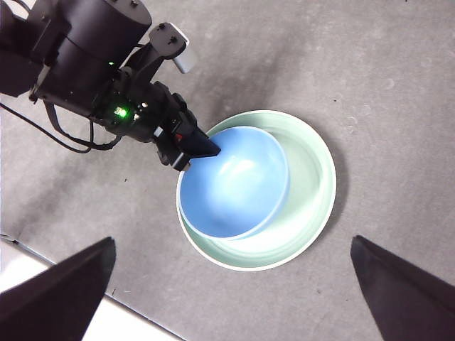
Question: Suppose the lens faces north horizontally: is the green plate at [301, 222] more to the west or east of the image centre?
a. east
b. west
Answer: a

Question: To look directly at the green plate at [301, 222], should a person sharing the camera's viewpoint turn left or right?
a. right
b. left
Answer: a

